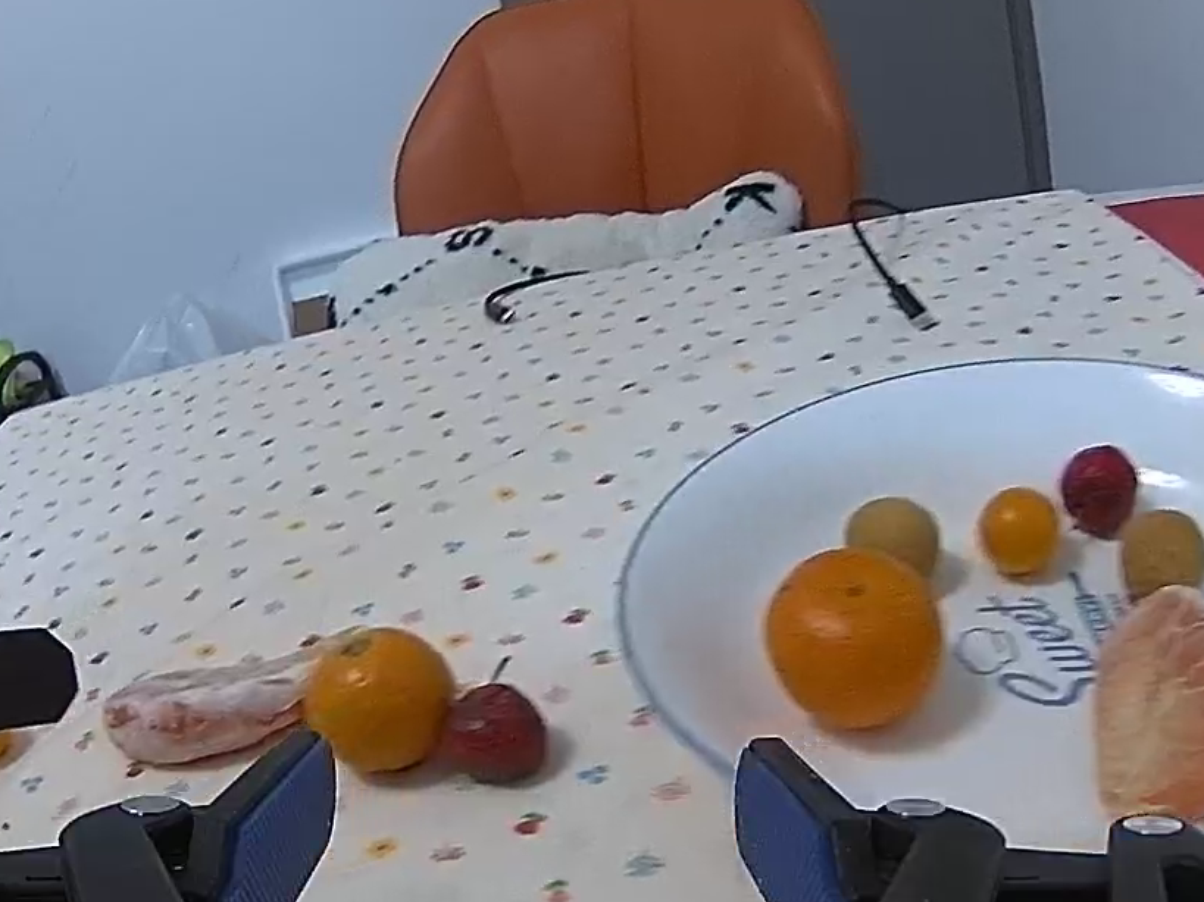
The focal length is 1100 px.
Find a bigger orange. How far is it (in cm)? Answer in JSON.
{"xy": [853, 622], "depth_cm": 23.5}
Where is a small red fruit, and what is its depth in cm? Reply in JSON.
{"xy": [1098, 482], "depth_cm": 28.1}
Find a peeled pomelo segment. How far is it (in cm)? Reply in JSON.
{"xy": [1172, 694], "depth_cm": 20.3}
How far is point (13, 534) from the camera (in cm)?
50.7
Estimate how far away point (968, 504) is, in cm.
31.2
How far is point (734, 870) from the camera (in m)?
0.228
